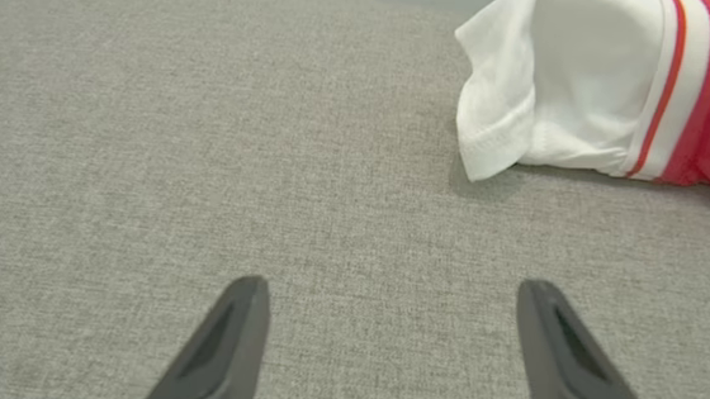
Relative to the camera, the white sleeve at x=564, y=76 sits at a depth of 23.8 cm.
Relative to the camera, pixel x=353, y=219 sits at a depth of 22.4 cm.
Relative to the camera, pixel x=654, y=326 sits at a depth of 19.5 cm.
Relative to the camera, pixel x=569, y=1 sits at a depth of 22.3 cm.
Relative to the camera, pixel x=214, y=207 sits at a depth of 22.5 cm.
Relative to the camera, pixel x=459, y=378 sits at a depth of 17.6 cm.
